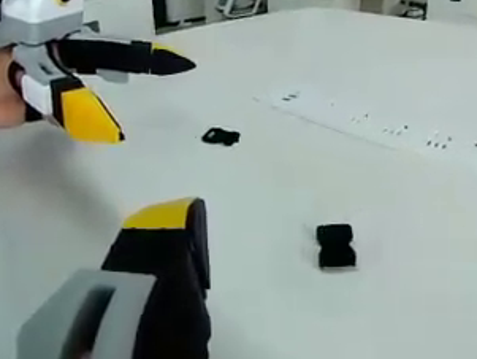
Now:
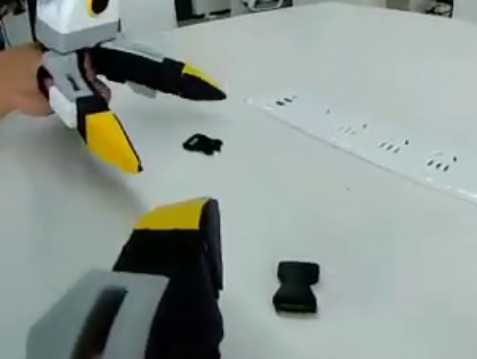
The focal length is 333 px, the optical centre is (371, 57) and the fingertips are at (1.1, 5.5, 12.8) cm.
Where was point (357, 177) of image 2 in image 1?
[368, 156]
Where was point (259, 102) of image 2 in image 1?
[267, 99]
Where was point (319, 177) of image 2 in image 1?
[334, 158]
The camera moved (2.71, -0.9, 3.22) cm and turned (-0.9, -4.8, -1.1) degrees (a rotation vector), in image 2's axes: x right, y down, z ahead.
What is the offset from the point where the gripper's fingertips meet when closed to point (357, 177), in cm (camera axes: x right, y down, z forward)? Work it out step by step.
Same point in image 1: (368, 156)
Lens distortion: small
With the camera's turn undone = (368, 156) rotated by (0.9, 4.8, 1.1) degrees = (394, 151)
Parallax in x = 394 - 357 = 37 px
Pixels from centre = 394 - 371 = 23 px
Depth = (focal length * move right - pixels from centre * move ahead) / parallax = (333 * 2.71 - 23 * 3.22) / 37 = (902.43 - 74.06) / 37 = 828.37 / 37 = 22.4 cm
Right of the camera: about -1.0 cm
Down from the camera: about 8.4 cm
Offset = (right, down, depth) - fingertips = (-1.0, 8.4, 22.4) - (1.1, 5.5, 12.8) = (-2.1, 2.9, 9.6) cm
Between the fingers? no
